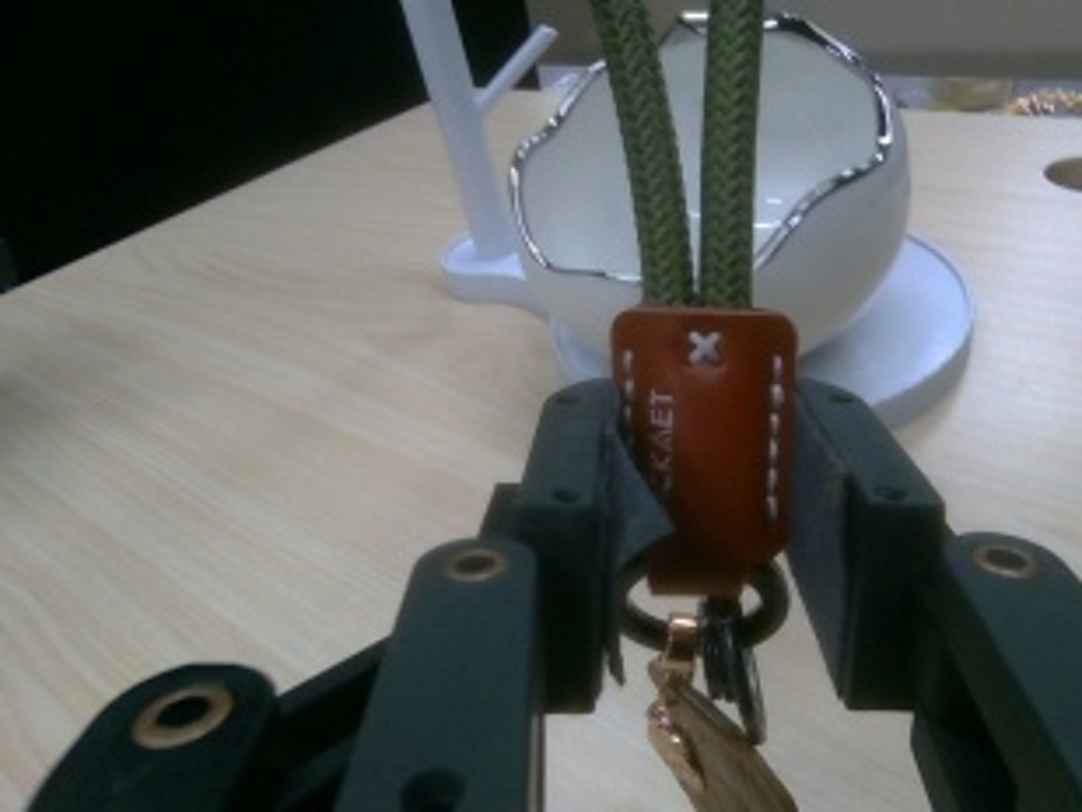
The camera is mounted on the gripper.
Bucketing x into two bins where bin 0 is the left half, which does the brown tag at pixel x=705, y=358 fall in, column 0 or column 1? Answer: column 1
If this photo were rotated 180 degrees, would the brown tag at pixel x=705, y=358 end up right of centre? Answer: no
